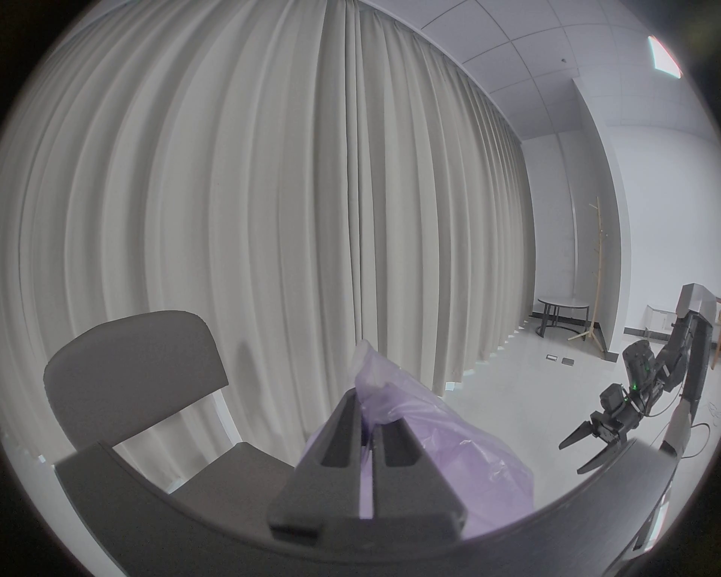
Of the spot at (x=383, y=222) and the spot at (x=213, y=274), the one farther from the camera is the spot at (x=383, y=222).
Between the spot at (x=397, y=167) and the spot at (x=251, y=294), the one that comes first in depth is the spot at (x=251, y=294).
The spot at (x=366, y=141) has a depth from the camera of 67.1 centimetres.
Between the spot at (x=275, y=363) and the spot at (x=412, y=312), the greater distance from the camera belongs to the spot at (x=412, y=312).
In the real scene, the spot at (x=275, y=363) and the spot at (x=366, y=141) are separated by 91.5 centimetres, point to point.
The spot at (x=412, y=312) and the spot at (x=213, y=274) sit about 85.5 centimetres from each other.
